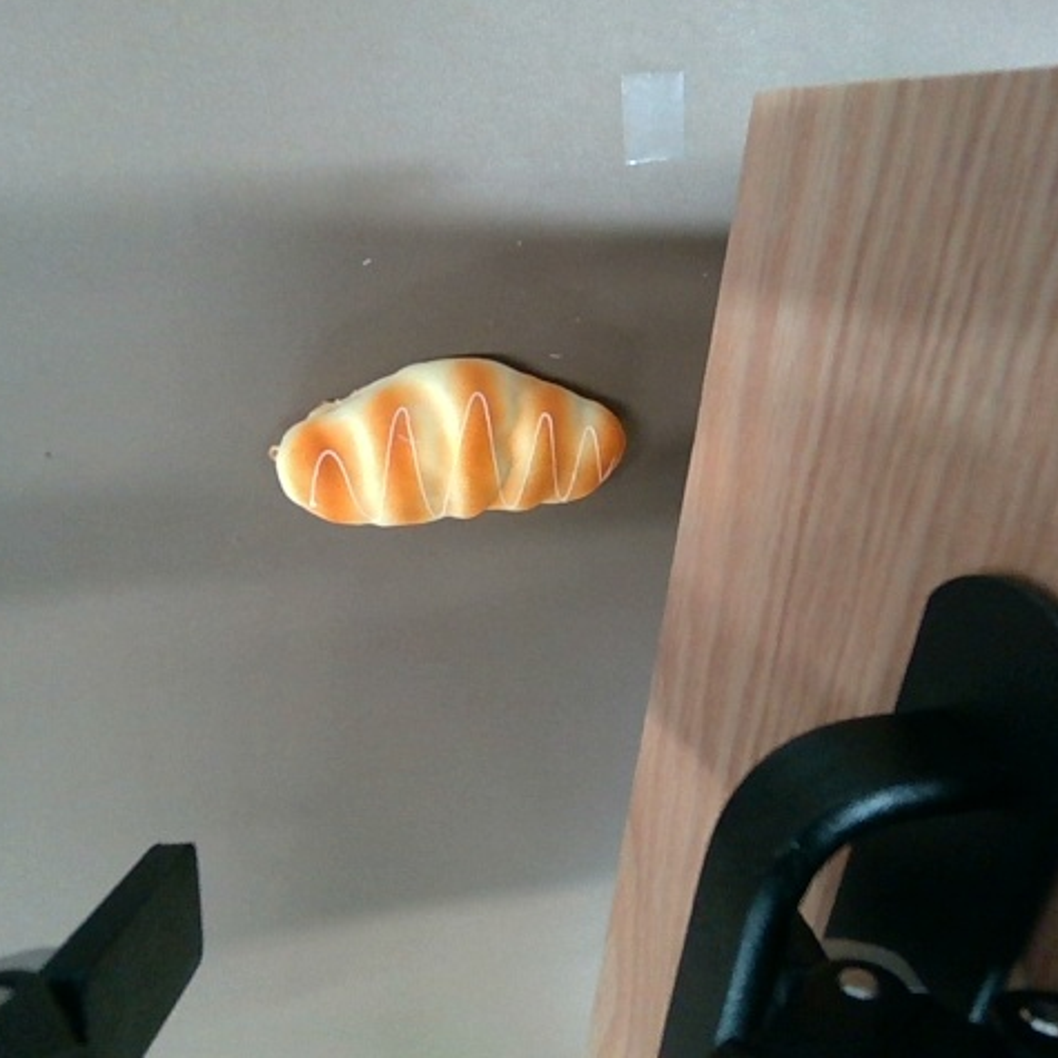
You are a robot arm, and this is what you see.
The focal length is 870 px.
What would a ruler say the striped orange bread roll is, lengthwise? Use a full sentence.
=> Measured along its longest side, the striped orange bread roll is about 132 millimetres.
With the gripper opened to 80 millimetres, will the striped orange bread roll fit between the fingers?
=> Yes
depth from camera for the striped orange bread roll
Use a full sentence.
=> By my estimate, the striped orange bread roll is 315 millimetres from the camera.
